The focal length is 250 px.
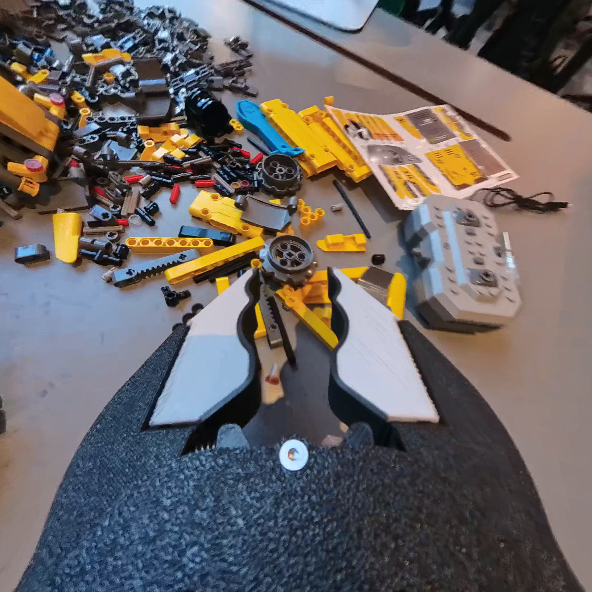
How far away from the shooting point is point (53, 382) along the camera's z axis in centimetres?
13.5

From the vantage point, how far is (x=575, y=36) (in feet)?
7.043

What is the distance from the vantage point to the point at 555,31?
119.2cm

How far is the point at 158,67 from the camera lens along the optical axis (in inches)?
8.39

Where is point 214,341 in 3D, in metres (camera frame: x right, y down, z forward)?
(-0.028, 0.016, 0.085)

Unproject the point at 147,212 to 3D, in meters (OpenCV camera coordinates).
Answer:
(-0.108, -0.061, 0.182)

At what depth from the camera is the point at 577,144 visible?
12.77 inches

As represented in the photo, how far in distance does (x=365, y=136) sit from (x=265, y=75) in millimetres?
140

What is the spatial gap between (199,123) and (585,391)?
14.29 inches

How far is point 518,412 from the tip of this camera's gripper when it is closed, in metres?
0.180

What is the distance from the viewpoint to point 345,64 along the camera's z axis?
0.311 m

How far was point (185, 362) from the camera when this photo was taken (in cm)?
7.7

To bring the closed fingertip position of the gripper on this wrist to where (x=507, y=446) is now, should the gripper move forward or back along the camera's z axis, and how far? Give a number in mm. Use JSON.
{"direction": "back", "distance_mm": 96}

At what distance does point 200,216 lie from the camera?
0.184 metres

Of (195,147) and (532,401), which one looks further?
(195,147)

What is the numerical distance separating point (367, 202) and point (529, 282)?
158mm

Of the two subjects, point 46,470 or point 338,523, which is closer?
point 338,523

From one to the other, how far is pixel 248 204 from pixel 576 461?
0.933 feet

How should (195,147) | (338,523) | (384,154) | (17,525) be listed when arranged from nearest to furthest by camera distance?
(338,523) < (17,525) < (195,147) < (384,154)

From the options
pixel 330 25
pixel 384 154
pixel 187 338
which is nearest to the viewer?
pixel 187 338

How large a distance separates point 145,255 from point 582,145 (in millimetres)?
528

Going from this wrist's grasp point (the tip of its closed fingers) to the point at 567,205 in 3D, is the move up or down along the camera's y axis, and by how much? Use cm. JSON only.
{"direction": "up", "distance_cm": 7.9}

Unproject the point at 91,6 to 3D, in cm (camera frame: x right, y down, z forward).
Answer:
(-22.0, -31.0, 26.6)

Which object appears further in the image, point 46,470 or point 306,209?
point 306,209

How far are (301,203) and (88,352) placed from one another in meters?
0.177

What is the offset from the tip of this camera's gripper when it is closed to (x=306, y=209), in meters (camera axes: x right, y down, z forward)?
(0.009, -0.057, 0.050)

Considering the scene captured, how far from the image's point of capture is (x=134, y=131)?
0.208 m
